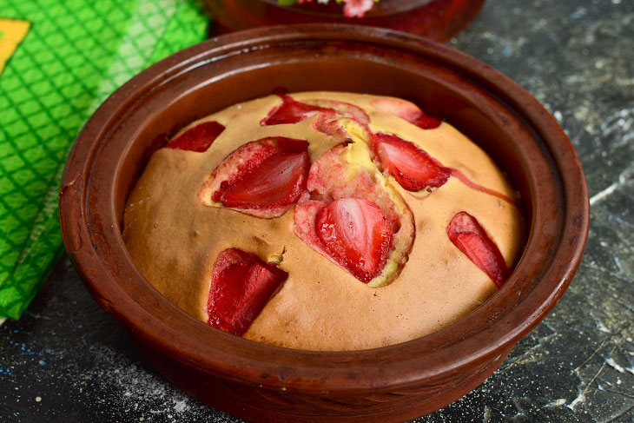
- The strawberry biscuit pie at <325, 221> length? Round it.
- Around 7 inches.
